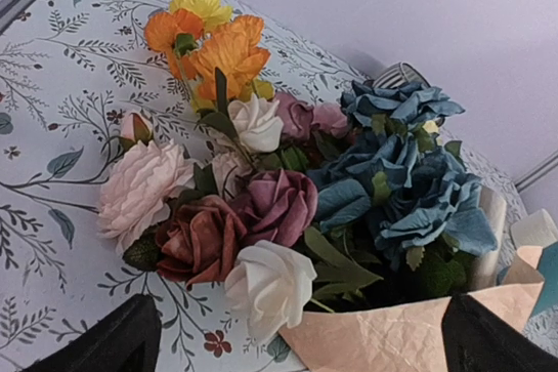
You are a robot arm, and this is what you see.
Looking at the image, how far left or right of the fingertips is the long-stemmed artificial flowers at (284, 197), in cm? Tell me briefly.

Close to 0.9 centimetres left.

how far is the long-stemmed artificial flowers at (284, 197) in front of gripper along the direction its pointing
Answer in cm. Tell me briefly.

8.4 centimetres forward.

